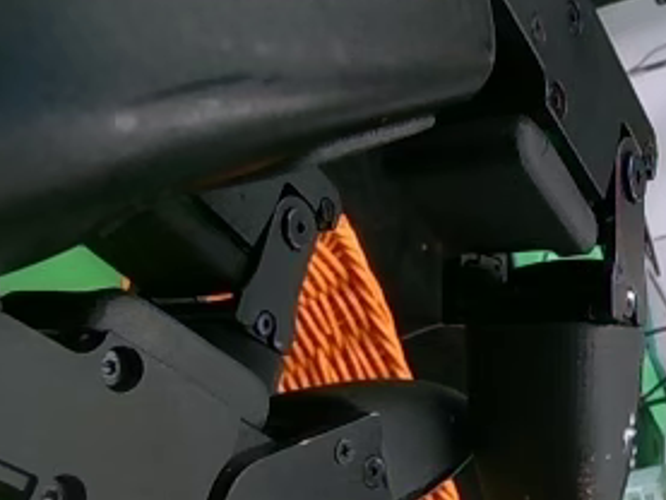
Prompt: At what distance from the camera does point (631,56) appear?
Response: 70.2 in

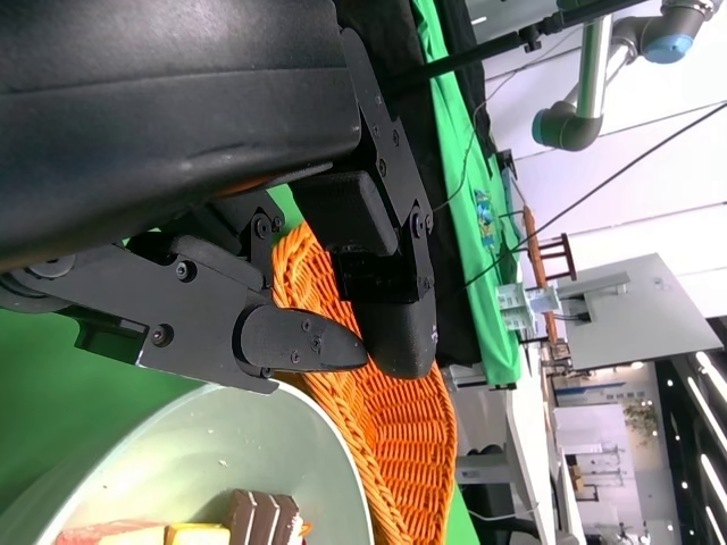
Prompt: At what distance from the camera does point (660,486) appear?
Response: 185.6 in

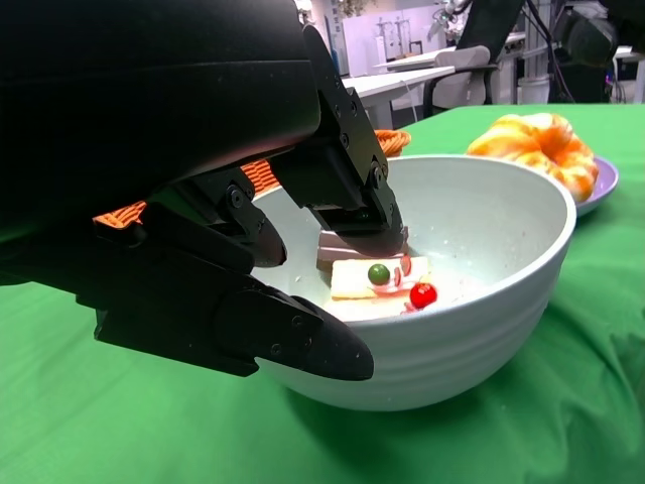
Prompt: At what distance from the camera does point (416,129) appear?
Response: 29.5 in

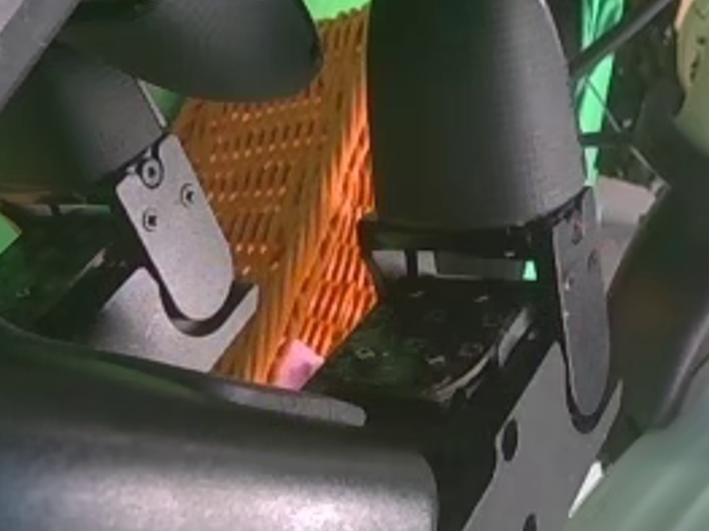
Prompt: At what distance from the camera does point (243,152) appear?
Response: 15.2 in

